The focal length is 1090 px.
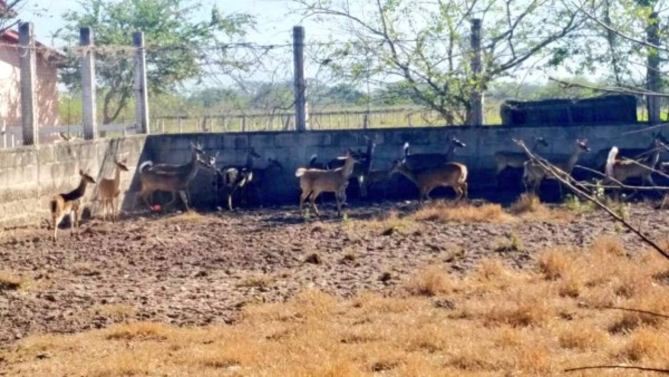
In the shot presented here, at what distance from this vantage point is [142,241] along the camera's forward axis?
15961mm

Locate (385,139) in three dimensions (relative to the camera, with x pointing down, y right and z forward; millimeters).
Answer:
(-986, 1025, 22156)

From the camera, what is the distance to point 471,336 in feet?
30.2

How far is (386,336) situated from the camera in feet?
30.5

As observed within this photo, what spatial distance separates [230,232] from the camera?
1712 cm

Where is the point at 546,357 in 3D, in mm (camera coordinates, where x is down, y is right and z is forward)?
(1272, 1598, 8234)

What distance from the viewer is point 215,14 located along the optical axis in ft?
108

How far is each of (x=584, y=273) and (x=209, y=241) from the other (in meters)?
6.12

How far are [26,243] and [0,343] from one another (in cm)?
632

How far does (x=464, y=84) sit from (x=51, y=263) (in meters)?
11.3

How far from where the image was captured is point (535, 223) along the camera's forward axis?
56.3 ft

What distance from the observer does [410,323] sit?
9844 mm

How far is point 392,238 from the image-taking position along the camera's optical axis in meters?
15.7

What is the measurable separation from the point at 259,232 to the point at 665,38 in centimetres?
1069

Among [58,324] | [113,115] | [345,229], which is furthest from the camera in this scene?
[113,115]

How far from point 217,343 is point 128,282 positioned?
3.69m

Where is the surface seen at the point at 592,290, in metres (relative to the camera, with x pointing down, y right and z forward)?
(1.04, 2.63, 11.12)

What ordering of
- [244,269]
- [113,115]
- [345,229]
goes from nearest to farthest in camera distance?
[244,269], [345,229], [113,115]

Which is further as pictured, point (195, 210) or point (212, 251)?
point (195, 210)

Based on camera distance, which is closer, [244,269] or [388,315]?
[388,315]

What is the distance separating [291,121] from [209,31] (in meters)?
12.0

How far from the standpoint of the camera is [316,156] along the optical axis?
22016 millimetres
